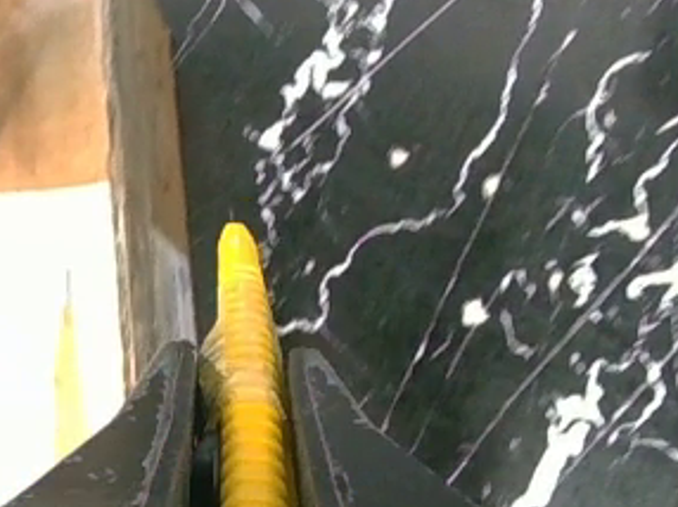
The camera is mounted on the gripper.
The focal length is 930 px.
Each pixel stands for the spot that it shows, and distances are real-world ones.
Tell me how far it is between the spot at <617, 482> and the spot at <306, 403>.
Approx. 151 mm
The spot at <131, 325>: less than 81 mm from camera? (yes/no)
No
What depth would a depth sensor at the camera report for the spot at <306, 403>?
Approx. 116 mm
Judging from the image, how far is the spot at <328, 100> from the spot at <371, 91>?
Approx. 13 mm
